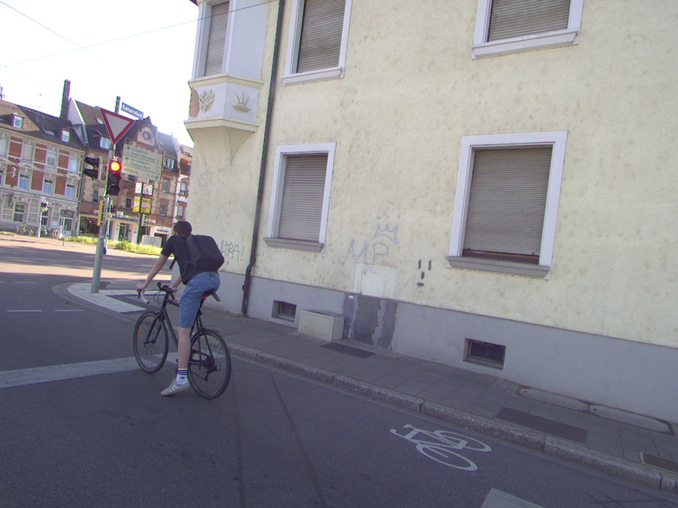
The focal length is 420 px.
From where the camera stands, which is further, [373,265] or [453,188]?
[373,265]

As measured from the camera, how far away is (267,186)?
9.09m

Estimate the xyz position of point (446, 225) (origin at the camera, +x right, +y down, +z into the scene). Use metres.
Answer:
(1.78, -0.46, 6.88)

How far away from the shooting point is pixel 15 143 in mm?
49388

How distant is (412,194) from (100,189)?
60.9 meters

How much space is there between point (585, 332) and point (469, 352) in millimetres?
1691

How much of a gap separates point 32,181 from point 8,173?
8.02ft

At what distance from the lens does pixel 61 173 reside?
53.5 metres

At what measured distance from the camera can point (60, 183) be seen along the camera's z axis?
53537mm

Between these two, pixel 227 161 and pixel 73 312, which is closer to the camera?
pixel 73 312

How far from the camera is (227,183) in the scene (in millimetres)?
9767

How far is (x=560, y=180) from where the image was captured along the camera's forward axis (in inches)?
237

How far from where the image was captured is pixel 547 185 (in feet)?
20.5

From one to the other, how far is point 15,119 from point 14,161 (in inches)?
179

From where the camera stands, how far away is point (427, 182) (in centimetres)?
709

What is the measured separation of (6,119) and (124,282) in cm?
5139

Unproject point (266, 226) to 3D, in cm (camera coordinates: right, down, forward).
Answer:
(-154, -56, 899)

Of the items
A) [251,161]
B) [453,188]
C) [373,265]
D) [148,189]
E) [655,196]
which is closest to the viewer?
[655,196]

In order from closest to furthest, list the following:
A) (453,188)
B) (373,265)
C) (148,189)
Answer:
(453,188) → (373,265) → (148,189)

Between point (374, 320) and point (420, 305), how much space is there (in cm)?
89

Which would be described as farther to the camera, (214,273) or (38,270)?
(38,270)

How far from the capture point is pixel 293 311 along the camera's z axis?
28.5 feet

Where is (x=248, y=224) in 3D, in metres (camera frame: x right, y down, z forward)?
(-1.98, -0.62, 9.30)
